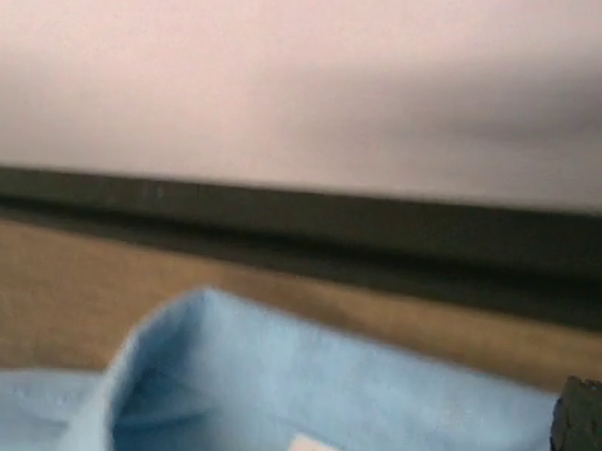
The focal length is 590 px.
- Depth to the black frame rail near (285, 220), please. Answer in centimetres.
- Around 24 centimetres
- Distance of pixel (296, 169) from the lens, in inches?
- Around 9 inches
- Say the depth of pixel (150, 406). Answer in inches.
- Around 8 inches
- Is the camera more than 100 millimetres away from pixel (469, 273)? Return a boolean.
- True
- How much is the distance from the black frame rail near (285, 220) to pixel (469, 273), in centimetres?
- Around 8 centimetres
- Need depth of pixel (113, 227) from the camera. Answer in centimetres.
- Around 28 centimetres
